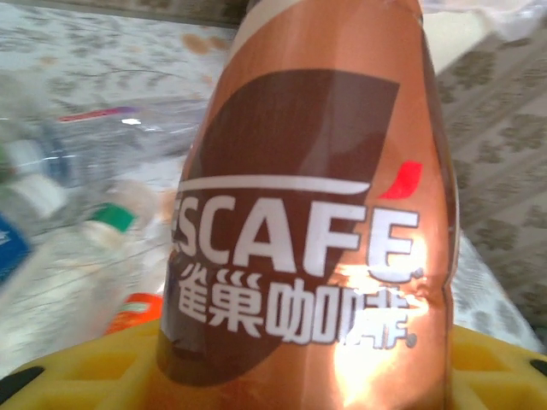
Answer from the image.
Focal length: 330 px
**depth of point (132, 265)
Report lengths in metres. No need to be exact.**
0.28 metres

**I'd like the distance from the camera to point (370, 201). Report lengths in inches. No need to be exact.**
2 inches

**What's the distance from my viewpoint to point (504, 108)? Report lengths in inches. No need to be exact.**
23 inches

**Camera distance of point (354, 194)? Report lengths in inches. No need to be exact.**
2 inches

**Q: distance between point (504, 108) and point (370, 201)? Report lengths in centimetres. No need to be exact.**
67 centimetres

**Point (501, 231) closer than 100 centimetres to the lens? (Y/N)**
Y

